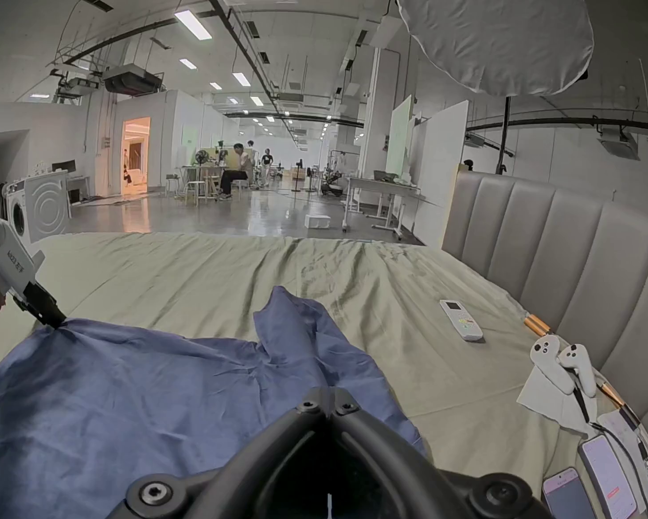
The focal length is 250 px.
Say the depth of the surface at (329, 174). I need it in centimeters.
682.7
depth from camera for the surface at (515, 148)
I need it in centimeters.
645.4
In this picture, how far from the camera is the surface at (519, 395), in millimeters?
267
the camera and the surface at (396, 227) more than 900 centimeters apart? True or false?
False
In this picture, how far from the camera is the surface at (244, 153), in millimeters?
4965
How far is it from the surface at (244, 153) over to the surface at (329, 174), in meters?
2.632
